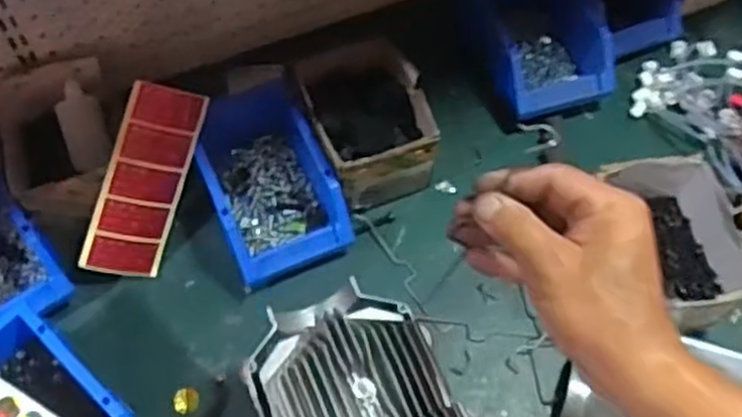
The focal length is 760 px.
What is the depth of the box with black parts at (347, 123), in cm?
78.0
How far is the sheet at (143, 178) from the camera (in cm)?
71.8
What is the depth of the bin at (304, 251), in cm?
77.0
